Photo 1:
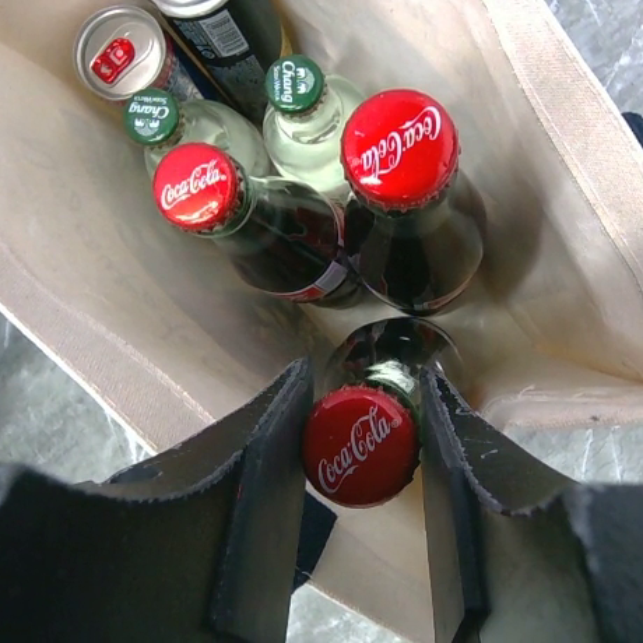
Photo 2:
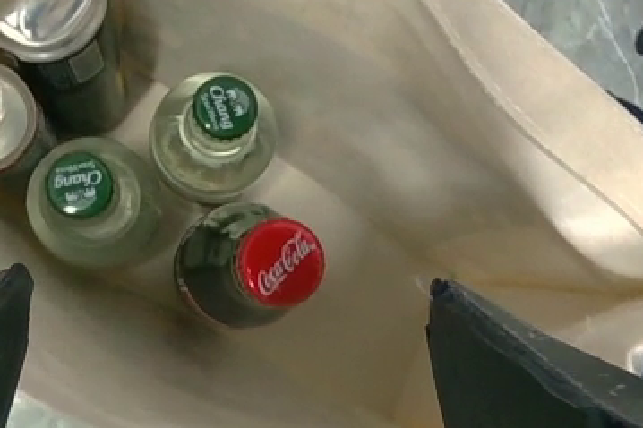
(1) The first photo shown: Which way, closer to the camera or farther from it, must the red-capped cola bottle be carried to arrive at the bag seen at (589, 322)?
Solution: farther
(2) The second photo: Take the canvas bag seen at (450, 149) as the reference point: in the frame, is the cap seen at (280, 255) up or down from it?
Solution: down
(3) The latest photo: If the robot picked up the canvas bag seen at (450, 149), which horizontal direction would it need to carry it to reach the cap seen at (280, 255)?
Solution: left
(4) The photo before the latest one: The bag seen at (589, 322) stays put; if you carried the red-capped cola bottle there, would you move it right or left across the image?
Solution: right
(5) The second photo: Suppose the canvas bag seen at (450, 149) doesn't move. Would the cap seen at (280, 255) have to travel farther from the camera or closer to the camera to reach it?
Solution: farther
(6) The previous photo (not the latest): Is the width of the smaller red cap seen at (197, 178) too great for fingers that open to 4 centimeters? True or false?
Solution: False
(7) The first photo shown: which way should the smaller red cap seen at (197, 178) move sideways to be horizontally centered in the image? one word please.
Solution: right
